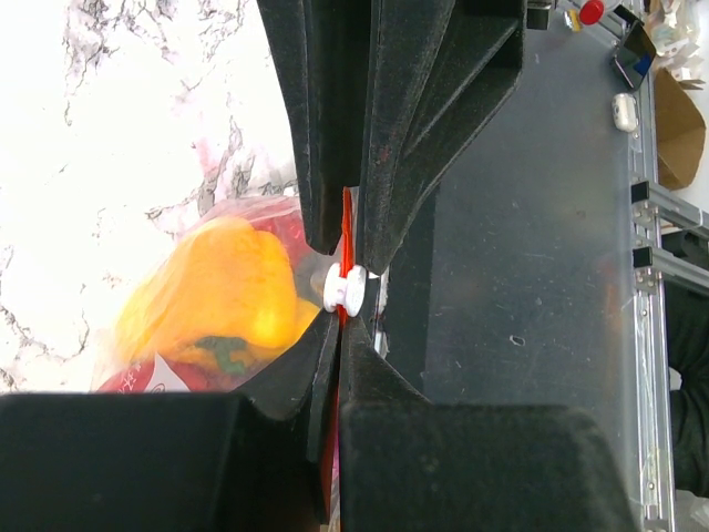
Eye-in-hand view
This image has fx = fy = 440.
> Could you estimate how far the spot at (588, 60) is from the camera?
0.691 meters
> I want to know how far the spot at (11, 345) is from the spot at (29, 300).
0.031 meters
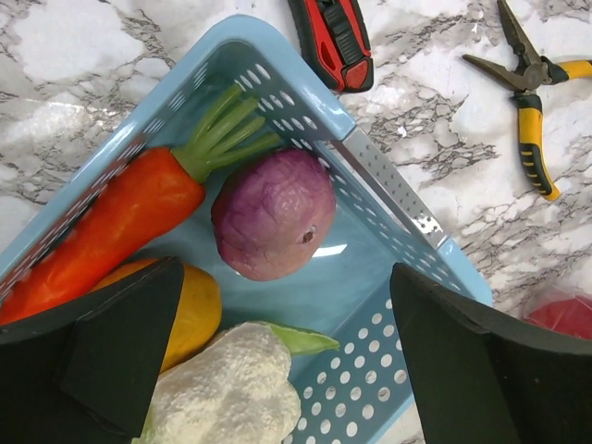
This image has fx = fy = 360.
> Could you estimate how far the spot at (125, 60) is from the camera?
0.193 meters
> I want to know how far the spot at (359, 135) is from the spot at (480, 366).
0.106 meters
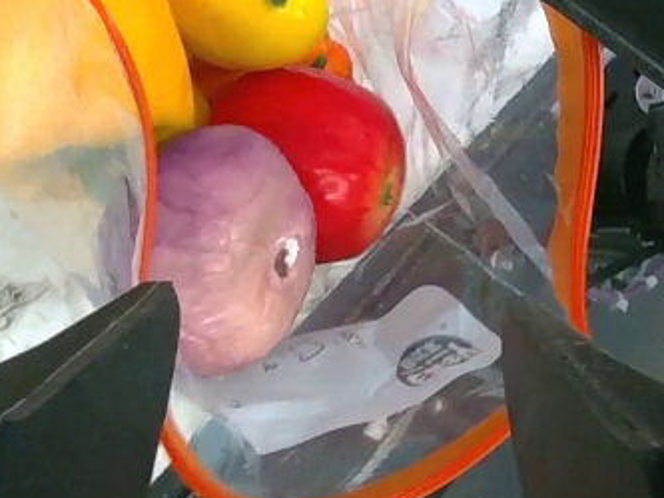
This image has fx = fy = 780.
> Could you estimate how far the spot at (30, 303) is from the camera?
0.351 meters
> I want to know how far the spot at (30, 303) is from the spot at (537, 317).
0.280 meters
